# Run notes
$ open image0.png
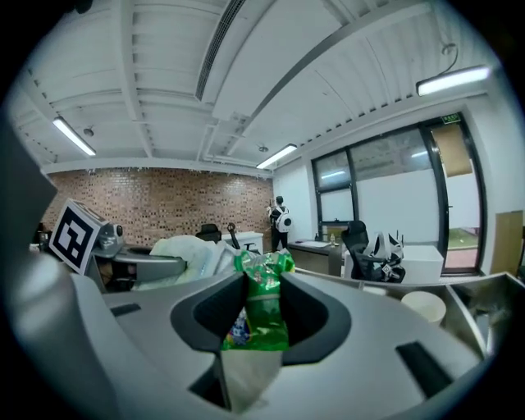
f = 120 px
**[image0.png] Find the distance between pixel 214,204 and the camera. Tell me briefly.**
Judging by eye, pixel 214,204 is 3.11 m from the camera.

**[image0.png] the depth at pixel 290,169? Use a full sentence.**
From where the picture was taken, pixel 290,169 is about 3.37 m away.

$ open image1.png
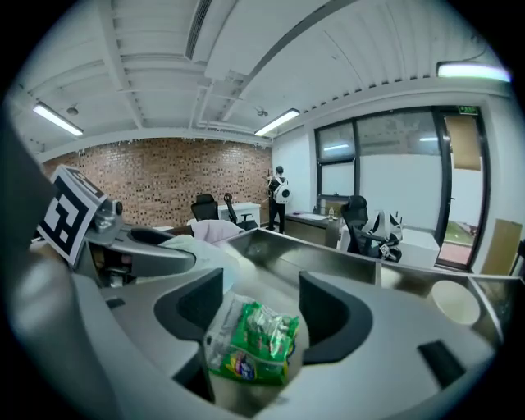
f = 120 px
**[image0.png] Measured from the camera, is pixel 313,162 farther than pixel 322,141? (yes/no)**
yes

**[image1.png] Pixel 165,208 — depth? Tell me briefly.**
Judging by eye, pixel 165,208 is 2.46 m from the camera.

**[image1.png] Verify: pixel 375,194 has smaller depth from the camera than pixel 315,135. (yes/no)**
yes

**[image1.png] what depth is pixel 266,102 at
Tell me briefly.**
The depth of pixel 266,102 is 2.03 m.

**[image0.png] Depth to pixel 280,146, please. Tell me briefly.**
Pixel 280,146 lies at roughly 2.93 m from the camera.

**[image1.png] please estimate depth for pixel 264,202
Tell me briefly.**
Pixel 264,202 sits 3.70 m from the camera.

